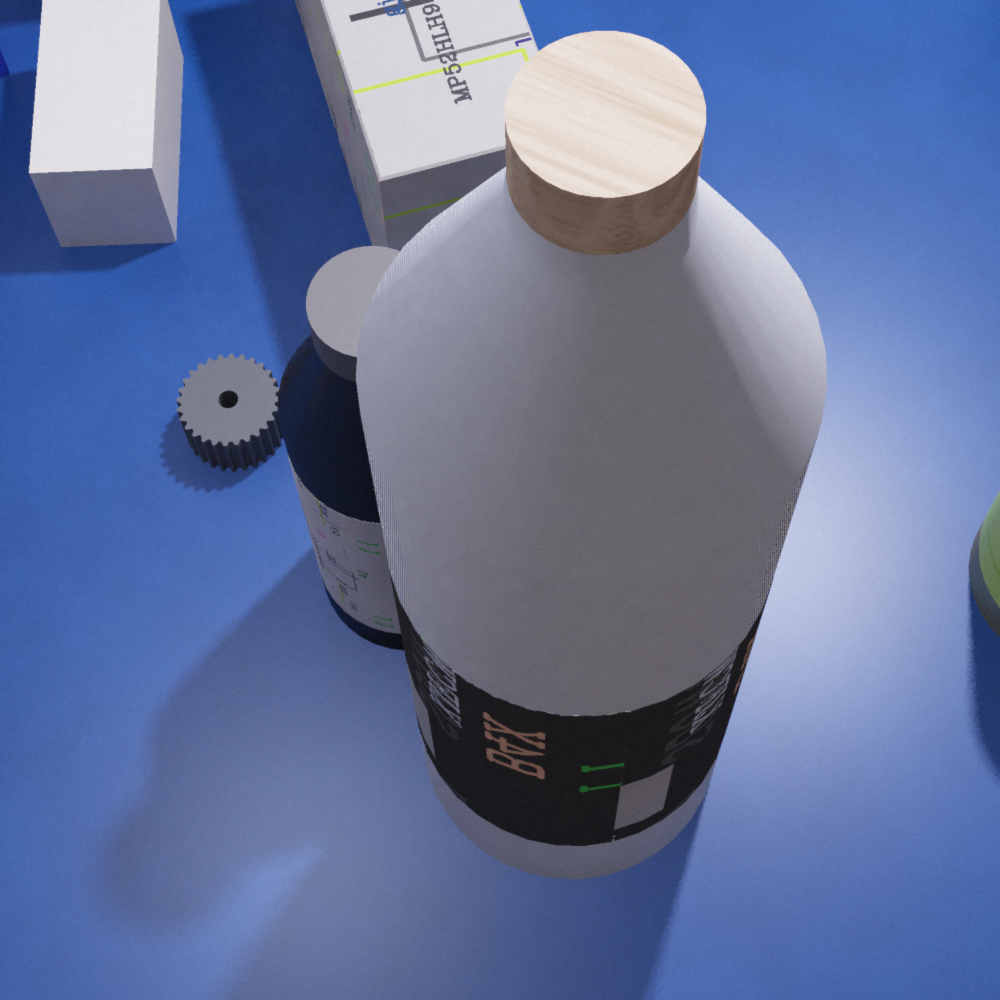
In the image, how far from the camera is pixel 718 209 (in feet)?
1.029

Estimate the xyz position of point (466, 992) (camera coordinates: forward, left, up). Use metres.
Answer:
(0.532, 0.009, -0.140)

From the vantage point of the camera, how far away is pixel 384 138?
0.546 metres

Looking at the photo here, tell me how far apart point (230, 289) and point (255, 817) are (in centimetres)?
18.1

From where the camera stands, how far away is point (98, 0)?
0.624 metres

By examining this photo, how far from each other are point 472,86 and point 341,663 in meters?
0.177

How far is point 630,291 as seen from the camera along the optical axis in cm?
29.7

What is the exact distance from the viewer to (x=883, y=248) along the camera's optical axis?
2.069ft

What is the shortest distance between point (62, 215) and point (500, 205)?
34.9 centimetres

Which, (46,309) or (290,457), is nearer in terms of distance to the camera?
(290,457)

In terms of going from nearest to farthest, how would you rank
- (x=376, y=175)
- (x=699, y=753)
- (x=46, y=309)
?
(x=699, y=753) < (x=376, y=175) < (x=46, y=309)

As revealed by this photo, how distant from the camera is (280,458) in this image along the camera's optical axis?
23.71 inches

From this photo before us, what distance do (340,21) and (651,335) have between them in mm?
294

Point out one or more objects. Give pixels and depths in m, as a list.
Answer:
- gear (231, 412): 0.588 m
- bottle (586, 462): 0.317 m

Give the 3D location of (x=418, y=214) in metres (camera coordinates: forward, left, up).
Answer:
(0.562, 0.024, 0.085)

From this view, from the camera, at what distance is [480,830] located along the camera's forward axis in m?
0.527

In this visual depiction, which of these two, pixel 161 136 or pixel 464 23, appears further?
pixel 161 136

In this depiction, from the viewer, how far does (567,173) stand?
275 millimetres
